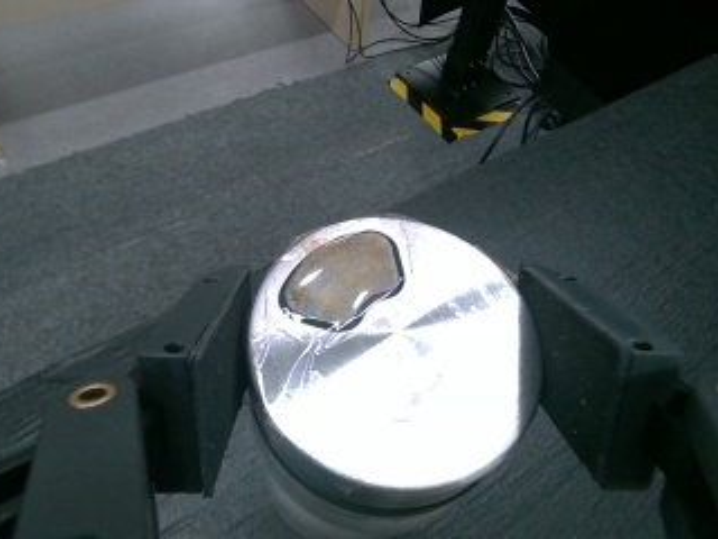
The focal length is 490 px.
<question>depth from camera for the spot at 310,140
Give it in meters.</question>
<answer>The depth is 1.708 m.</answer>
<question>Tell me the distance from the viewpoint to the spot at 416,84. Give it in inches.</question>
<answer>Looks like 71.0 in.</answer>
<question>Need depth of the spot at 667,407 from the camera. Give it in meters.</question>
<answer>That's 0.073 m.</answer>
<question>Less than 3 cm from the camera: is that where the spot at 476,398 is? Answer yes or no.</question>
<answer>No</answer>
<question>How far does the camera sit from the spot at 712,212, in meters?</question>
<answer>Maybe 0.356 m.</answer>
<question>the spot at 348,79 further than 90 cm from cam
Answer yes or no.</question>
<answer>Yes</answer>
